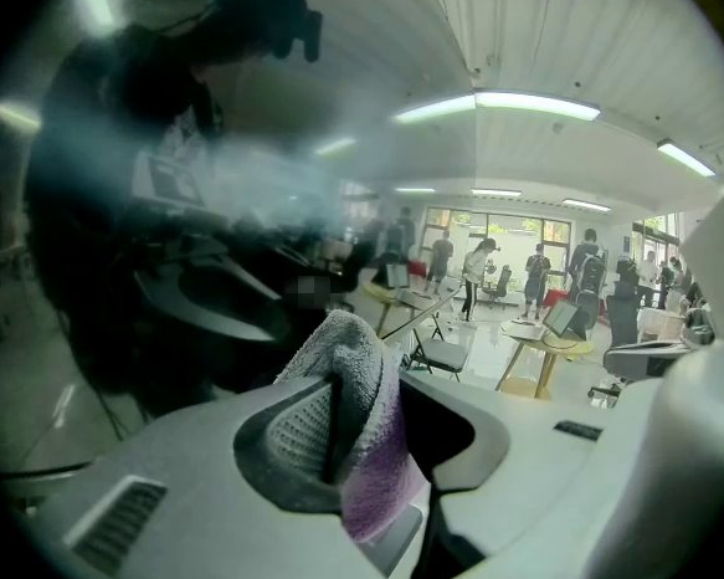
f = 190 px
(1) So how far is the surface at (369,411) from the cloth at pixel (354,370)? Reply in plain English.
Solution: The actual distance between the surface at (369,411) and the cloth at pixel (354,370) is close to 0.9 in.
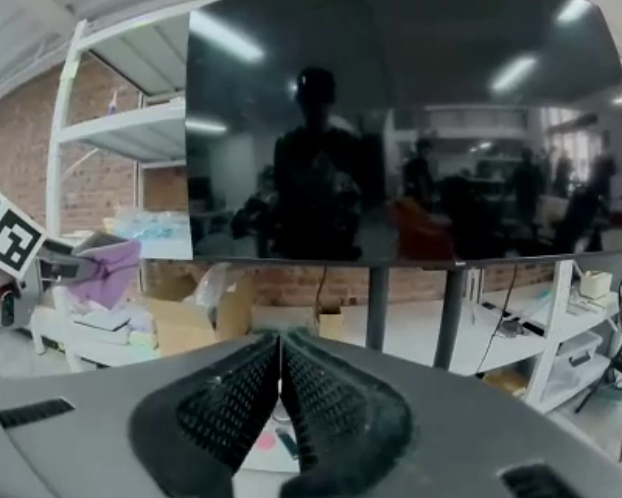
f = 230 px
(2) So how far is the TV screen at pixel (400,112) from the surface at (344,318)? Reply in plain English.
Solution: The actual distance between the TV screen at pixel (400,112) and the surface at (344,318) is close to 40.3 in.
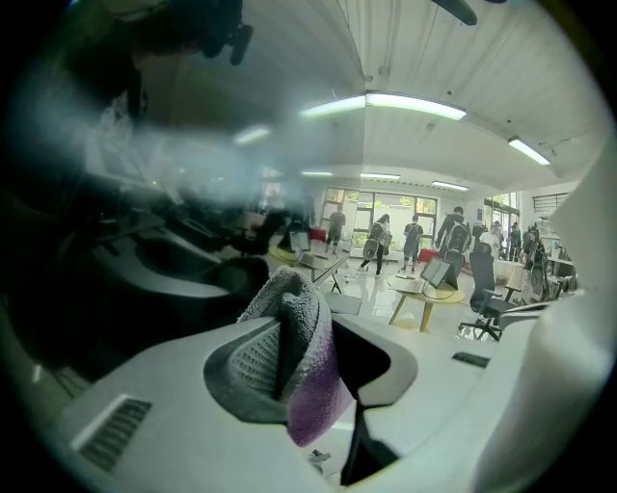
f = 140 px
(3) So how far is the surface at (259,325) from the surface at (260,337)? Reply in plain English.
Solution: The actual distance between the surface at (259,325) and the surface at (260,337) is close to 0.3 in.
